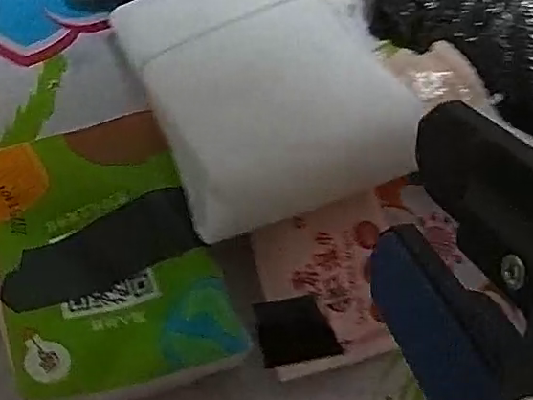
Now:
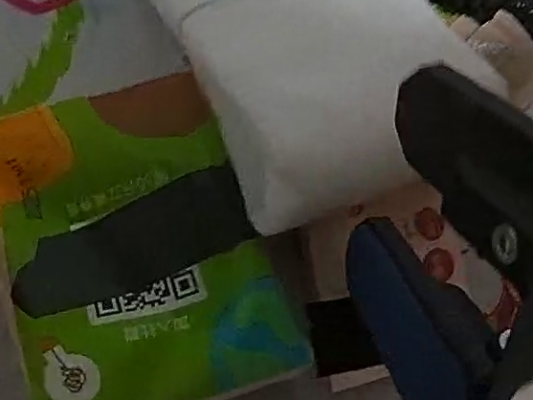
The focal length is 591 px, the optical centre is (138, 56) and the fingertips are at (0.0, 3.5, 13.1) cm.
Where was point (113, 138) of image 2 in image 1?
[83, 166]
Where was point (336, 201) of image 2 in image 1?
[269, 215]
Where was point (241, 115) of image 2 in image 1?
[188, 145]
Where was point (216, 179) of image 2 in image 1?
[168, 198]
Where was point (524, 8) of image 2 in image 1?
[463, 37]
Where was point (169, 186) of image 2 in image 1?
[129, 204]
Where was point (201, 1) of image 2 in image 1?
[159, 50]
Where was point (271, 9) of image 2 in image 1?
[218, 53]
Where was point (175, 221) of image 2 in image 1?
[134, 233]
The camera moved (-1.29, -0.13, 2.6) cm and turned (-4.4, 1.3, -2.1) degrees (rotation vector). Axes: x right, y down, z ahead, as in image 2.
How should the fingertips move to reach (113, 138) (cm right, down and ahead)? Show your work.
In image 1: (83, 166)
Lens distortion: small
With the camera's turn undone = (83, 166) rotated by (4.4, -1.3, 2.1) degrees = (67, 118)
Shift in x = 67 − 113 = -46 px
Pixels from centre = 67 − 138 = -71 px
Depth = (focal length × move right − pixels from centre × move ahead) ÷ shift = (591 × (-1.29) − (-71) × 2.6) ÷ (-46) = (-762.39 − (-184.6)) ÷ (-46) = -577.79 ÷ (-46) = 12.6 cm
Right of the camera = (x − centre x) × depth ÷ focal length = (113 − 138) × 12.6 ÷ 591 = -0.5 cm
Down from the camera = (y − centre y) × depth ÷ focal length = (138 − 56) × 12.6 ÷ 591 = 1.7 cm
From the fingertips = (right, down, depth) − fingertips = (-0.5, 1.7, 12.6) − (0.0, 3.5, 13.1) = (-0.5, -1.8, -0.5) cm
Between the fingers? no
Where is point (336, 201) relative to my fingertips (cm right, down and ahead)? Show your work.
In image 1: (269, 215)
Lens distortion: noticeable, but triangulation still works here
With the camera's turn undone = (269, 215) rotated by (4.4, -1.3, 2.1) degrees = (248, 171)
Shift in x = 248 − 336 = -88 px
Pixels from centre = 248 − 138 = 110 px
Depth = (focal length × move right − pixels from centre × move ahead) ÷ shift = (591 × (-1.29) − 110 × 2.6) ÷ (-88) = (-762.39 − 286) ÷ (-88) = -1048.39 ÷ (-88) = 11.9 cm
Right of the camera ≈ 4.3 cm
Down from the camera ≈ 3.1 cm
From the fingertips = (right, down, depth) − fingertips = (4.3, 3.1, 11.9) − (0.0, 3.5, 13.1) = (4.3, -0.4, -1.2) cm
Between the fingers? maybe
